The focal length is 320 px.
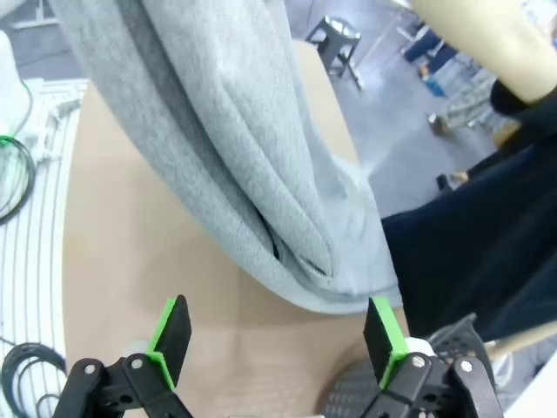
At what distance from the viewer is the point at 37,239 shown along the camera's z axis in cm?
49.7

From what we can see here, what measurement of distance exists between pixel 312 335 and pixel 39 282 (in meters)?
0.516

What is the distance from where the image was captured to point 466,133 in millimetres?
2843

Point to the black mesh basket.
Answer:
(361,391)

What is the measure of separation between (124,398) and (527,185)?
518 millimetres

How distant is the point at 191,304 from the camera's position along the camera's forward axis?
0.439 meters

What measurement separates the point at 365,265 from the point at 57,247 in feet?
1.944

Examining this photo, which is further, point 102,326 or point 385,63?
point 385,63

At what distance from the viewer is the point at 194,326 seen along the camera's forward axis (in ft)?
1.399

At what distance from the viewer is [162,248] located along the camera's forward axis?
1.498 ft

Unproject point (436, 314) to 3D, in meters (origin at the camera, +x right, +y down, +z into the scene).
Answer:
(0.308, 0.190, 0.545)

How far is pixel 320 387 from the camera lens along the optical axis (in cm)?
45.2

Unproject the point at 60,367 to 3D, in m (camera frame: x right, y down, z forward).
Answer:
(-0.378, 0.259, 0.407)

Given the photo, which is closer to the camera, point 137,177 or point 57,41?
point 137,177

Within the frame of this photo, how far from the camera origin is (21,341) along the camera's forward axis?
39.9 cm

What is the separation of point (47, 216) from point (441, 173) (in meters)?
2.579

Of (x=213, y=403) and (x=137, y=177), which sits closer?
(x=213, y=403)

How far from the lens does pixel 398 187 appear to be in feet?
6.678
